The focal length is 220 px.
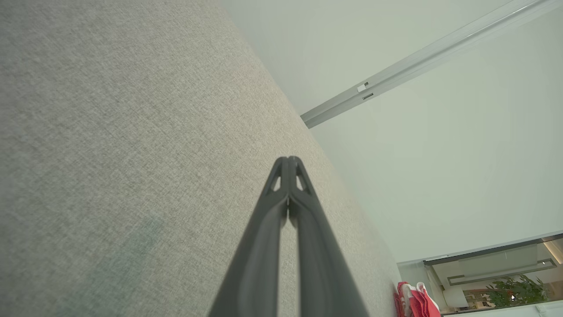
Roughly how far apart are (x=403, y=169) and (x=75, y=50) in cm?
88.5

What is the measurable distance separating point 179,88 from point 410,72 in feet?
2.068

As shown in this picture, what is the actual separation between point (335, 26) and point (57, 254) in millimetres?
659

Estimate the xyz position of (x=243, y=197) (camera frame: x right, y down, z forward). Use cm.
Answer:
(-3.5, 4.0, 19.8)

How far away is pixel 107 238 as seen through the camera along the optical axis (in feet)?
0.368

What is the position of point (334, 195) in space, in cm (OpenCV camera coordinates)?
(9.2, 7.4, 38.3)

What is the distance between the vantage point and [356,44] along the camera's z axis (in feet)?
1.927

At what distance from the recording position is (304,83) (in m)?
0.697

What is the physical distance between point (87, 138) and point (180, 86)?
0.088 meters

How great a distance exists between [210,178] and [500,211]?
1.084m

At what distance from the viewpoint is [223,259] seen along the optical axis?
0.528 feet

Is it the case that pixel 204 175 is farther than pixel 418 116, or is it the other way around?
pixel 418 116

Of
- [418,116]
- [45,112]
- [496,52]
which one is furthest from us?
[418,116]

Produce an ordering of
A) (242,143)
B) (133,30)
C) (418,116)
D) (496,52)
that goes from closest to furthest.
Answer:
(133,30)
(242,143)
(496,52)
(418,116)

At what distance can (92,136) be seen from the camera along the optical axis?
12.1 cm

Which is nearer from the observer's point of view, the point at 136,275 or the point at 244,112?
the point at 136,275

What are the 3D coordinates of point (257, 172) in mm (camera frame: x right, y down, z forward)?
(-25, 20, 229)

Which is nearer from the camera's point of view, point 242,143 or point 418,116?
point 242,143

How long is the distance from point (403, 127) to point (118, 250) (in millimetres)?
778

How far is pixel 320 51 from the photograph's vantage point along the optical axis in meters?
0.621

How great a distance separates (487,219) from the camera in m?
0.812

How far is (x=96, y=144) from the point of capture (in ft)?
0.399

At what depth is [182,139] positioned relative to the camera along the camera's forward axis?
0.553 feet
